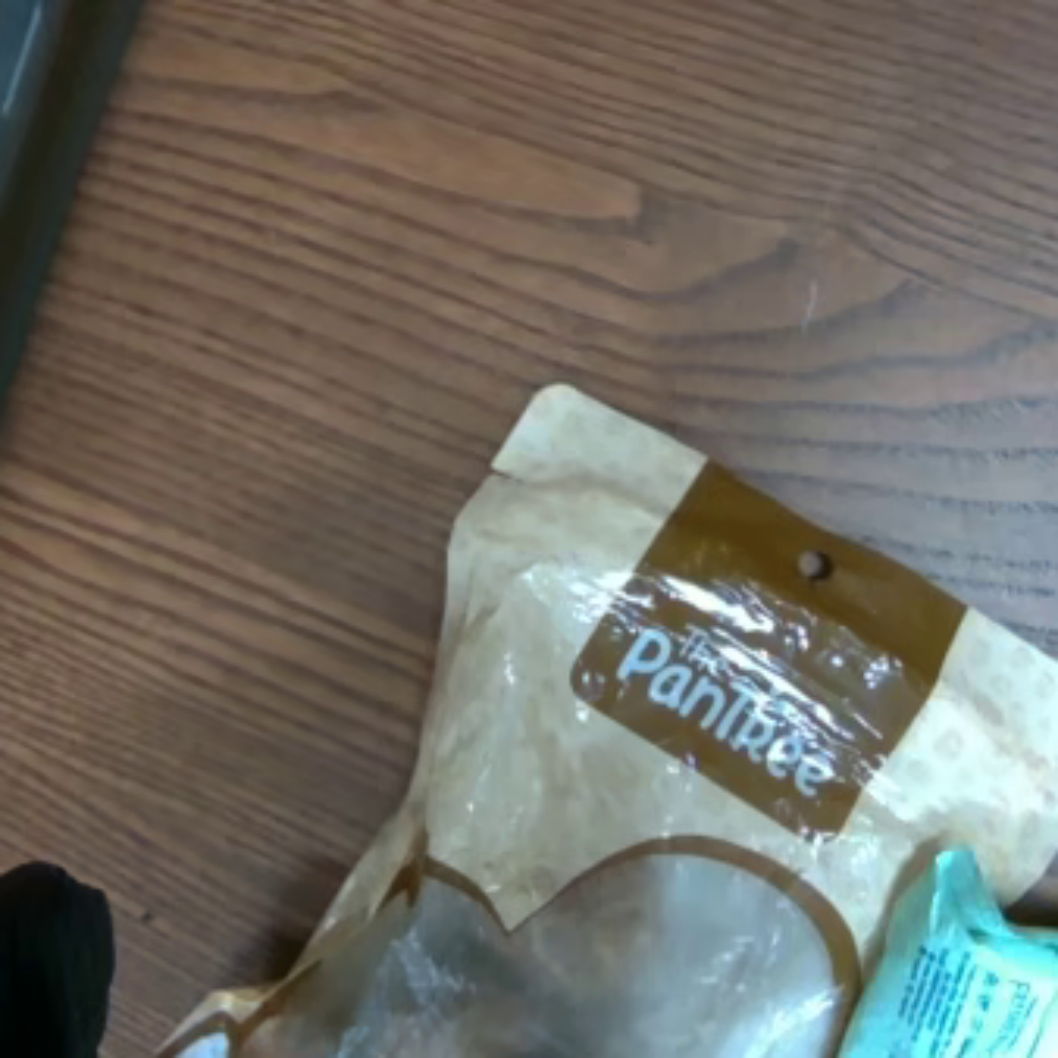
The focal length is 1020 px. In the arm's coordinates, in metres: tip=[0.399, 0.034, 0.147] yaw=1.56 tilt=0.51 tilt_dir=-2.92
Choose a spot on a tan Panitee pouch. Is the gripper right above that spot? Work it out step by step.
Tan Panitee pouch: at (740, 721)
Where the gripper would land: (651, 745)
Gap right in the picture ≈ 0.020 m
Gap up in the picture ≈ 0.005 m
Picture right, in the arm's axes = (cos(yaw), sin(yaw)) = (cos(1.56), sin(1.56)) = (0.011, 1.000)
Picture up, in the arm's axes = (-sin(yaw), cos(yaw)) = (-1.000, 0.011)
Move = gap right × picture right + gap up × picture up = 0.020 × (0.011, 1.000) + 0.005 × (-1.000, 0.011) = (-0.005, 0.020) m
New position = tip + move = (0.399, 0.034) + (-0.005, 0.020) = (0.394, 0.054) m
Distance to move = √((-0.005)² + 0.020²) = 0.021 m
Lined up (within 0.02 m)? 0.021 ≥ 0.02, so no
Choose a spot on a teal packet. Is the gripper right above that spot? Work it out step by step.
Teal packet: at (962, 1053)
Where the gripper would land: (651, 745)
Gap right in the picture ≈ 0.065 m
Gap up in the picture ≈ -0.059 m
Picture right, in the arm's axes = (cos(yaw), sin(yaw)) = (cos(1.56), sin(1.56)) = (0.011, 1.000)
Picture up, in the arm's axes = (-sin(yaw), cos(yaw)) = (-1.000, 0.011)
Move = gap right × picture right + gap up × picture up = 0.065 × (0.011, 1.000) + (-0.059) × (-1.000, 0.011) = (0.060, 0.064) m
New position = tip + move = (0.399, 0.034) + (0.060, 0.064) = (0.459, 0.098) m
Distance to move = √(0.060² + 0.064²) = 0.088 m
Lined up (within 0.02 m)? 0.088 ≥ 0.02, so no
